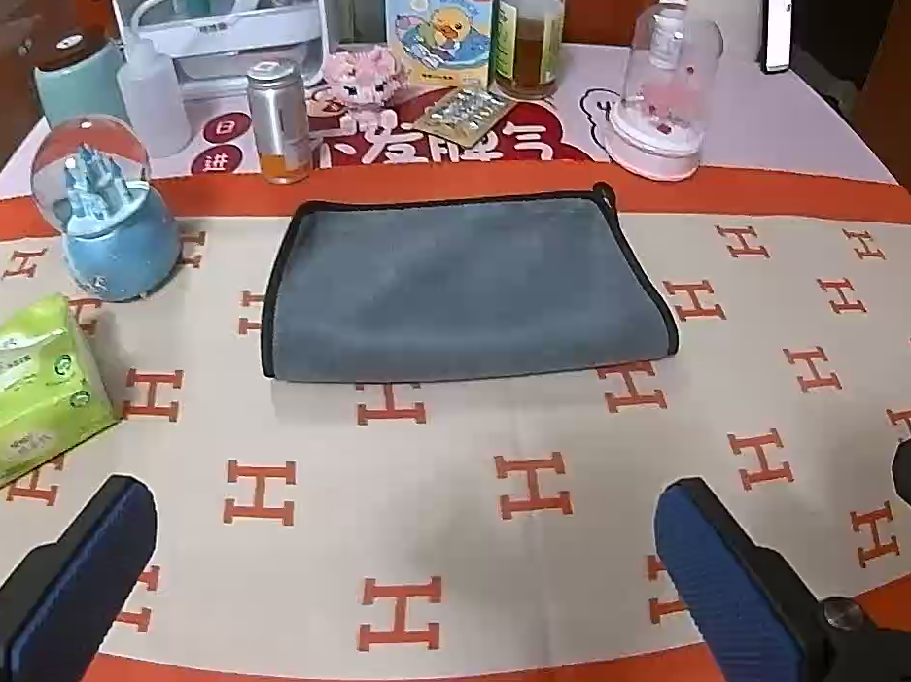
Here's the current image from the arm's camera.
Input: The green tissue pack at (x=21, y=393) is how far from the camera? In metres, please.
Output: Around 0.338 metres.
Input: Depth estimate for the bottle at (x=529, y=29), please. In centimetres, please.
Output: Around 58.3 centimetres.
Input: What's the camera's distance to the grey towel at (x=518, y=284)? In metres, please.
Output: Around 0.451 metres.
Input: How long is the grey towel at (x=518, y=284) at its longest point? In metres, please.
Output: Around 0.292 metres.
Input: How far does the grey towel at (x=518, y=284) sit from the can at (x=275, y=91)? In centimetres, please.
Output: Around 26.5 centimetres.
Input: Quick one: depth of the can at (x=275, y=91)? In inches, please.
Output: Around 19.3 inches.
